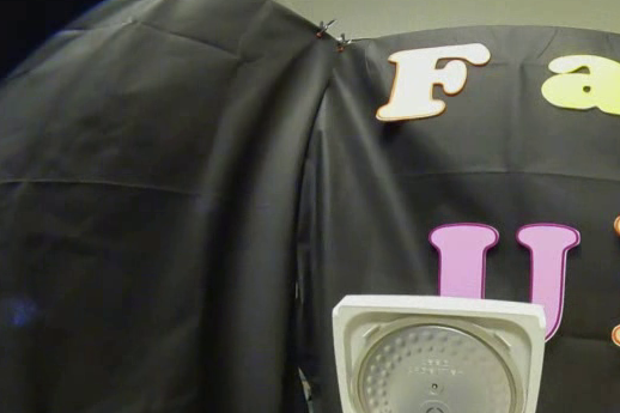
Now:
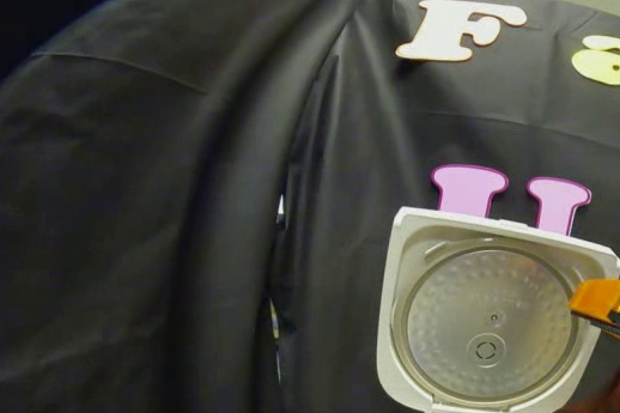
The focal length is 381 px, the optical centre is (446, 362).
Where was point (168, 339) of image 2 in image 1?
[204, 404]
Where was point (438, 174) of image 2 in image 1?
[435, 235]
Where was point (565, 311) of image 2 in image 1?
[500, 375]
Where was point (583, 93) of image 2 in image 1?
[558, 125]
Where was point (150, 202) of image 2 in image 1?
[171, 297]
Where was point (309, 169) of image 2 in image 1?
[315, 246]
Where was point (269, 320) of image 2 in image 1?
[299, 384]
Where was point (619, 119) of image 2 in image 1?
[600, 145]
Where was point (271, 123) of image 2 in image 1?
[270, 211]
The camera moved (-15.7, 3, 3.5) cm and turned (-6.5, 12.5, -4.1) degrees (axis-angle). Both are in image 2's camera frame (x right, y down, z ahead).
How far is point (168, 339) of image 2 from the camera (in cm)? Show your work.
Match in image 1: (204, 404)
Lens distortion: too large to triangulate
Depth ≈ 46.3 cm
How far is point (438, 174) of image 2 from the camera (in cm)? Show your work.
Match in image 1: (435, 235)
Lens distortion: too large to triangulate
Depth ≈ 70.9 cm
